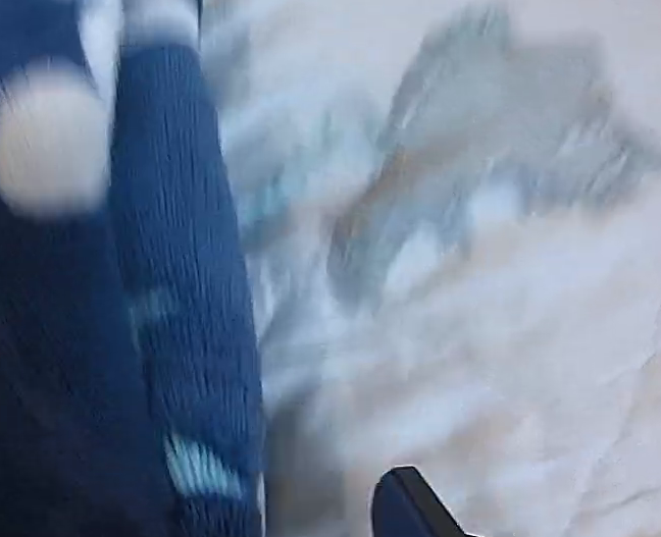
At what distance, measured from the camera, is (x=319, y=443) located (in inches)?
5.68

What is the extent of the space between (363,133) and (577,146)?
64mm

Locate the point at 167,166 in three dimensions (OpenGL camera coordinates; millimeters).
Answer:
(-33, 21, -126)

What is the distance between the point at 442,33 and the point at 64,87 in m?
0.134

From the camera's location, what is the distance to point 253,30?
221 millimetres

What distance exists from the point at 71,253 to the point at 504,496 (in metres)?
0.103

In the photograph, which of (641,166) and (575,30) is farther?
(575,30)

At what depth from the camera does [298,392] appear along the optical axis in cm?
15.1

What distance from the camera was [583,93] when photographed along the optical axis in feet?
0.577

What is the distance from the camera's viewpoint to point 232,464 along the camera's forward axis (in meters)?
0.099

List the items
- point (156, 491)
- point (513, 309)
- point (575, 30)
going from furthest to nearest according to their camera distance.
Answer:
point (575, 30) → point (513, 309) → point (156, 491)

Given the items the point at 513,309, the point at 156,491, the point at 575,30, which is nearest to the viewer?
the point at 156,491

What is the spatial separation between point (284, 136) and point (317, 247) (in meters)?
0.042

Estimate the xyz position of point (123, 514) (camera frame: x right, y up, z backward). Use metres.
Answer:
(-0.030, -0.038, -0.087)

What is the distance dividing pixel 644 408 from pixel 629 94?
0.093 meters

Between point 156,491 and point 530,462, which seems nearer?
point 156,491

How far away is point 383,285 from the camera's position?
6.28 inches

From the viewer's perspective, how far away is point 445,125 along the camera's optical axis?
0.181m

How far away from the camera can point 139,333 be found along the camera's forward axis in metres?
0.105

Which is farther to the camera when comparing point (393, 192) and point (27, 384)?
point (393, 192)

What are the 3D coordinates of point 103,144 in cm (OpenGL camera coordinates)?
(-4.2, 2.4, -11.3)

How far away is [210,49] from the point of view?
220 millimetres
